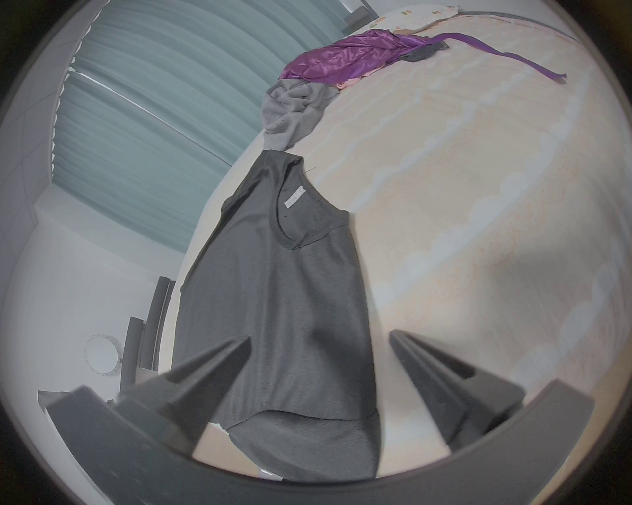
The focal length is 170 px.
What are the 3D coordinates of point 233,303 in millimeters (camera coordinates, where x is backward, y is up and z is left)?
(-212, -70, 112)

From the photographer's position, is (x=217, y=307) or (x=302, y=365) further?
(x=217, y=307)

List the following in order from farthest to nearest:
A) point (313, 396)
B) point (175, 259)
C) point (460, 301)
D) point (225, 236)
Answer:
point (175, 259) → point (225, 236) → point (313, 396) → point (460, 301)

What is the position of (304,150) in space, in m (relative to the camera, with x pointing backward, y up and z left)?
(-0.264, 0.173, 0.019)

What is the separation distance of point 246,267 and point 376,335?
7.55 inches

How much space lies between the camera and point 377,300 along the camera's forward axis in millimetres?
97

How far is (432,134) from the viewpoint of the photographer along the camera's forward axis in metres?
0.112

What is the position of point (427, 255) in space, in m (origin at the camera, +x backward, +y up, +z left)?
(-0.087, -0.002, -0.063)

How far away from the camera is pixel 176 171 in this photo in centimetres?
134.1

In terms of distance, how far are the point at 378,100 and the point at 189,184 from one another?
2011 millimetres

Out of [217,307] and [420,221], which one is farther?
[217,307]

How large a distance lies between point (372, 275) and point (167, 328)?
3.070ft

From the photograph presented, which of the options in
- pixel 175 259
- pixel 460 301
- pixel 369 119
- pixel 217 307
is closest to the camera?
pixel 460 301

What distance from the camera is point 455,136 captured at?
0.096 meters

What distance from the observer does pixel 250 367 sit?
0.459ft

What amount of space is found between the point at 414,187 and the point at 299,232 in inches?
4.55

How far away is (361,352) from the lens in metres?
0.085

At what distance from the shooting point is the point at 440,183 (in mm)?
95

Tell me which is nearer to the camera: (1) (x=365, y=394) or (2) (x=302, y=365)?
(1) (x=365, y=394)

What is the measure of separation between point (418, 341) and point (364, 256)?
0.207 feet

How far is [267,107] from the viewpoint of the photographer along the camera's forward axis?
0.289m

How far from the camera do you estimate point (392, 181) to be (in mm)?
123

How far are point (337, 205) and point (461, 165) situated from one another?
107mm
